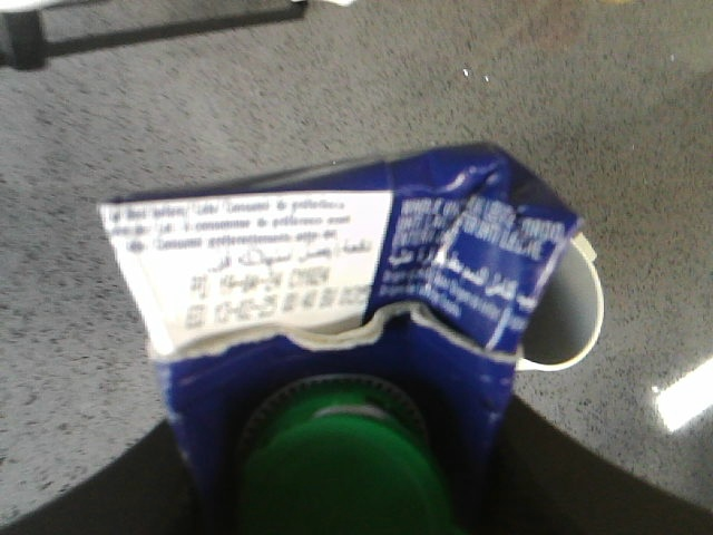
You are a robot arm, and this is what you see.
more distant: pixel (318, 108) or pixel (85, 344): pixel (318, 108)
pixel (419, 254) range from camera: 3.1 inches
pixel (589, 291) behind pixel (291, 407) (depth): 9.3 inches
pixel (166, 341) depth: 2.8 inches
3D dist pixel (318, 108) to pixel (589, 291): 8.7 inches
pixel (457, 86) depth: 17.9 inches
